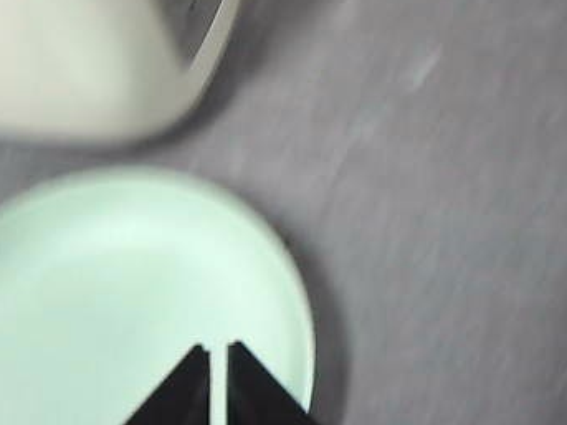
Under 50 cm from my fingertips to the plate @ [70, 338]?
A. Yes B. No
A
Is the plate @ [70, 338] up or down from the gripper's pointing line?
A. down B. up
A
